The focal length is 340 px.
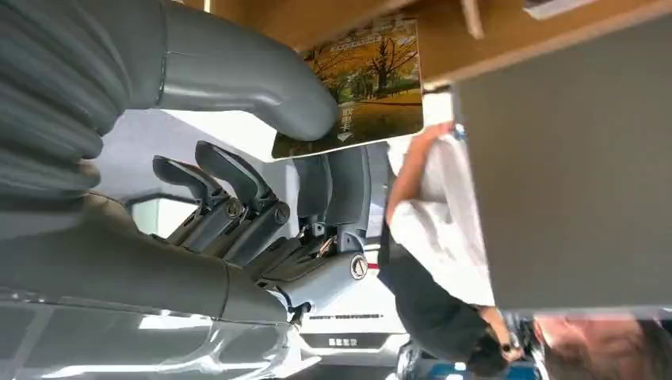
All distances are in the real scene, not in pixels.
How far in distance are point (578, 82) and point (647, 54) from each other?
1.89 inches

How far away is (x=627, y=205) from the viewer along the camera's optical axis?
20.6 centimetres

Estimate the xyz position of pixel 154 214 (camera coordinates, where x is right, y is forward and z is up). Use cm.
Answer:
(-173.4, 325.5, -21.4)

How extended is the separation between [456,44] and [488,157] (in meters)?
0.13

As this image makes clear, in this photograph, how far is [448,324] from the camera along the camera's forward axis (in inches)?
71.40

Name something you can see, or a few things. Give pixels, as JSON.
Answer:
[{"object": "card", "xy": [360, 83]}]

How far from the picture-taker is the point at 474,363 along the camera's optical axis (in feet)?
5.92

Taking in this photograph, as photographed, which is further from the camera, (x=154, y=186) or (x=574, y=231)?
(x=154, y=186)

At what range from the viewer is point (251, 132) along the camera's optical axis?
509mm

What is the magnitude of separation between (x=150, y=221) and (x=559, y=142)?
3604 millimetres

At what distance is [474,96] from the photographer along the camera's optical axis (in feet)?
0.92

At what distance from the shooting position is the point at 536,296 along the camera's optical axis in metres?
0.20

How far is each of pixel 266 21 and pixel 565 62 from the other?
233mm

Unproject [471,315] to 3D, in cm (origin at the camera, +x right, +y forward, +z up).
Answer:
(71.6, 180.7, -65.2)

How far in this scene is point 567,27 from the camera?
124 millimetres

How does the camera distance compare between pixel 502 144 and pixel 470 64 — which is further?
pixel 502 144

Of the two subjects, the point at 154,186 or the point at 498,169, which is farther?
the point at 154,186

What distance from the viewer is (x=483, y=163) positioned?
9.84 inches
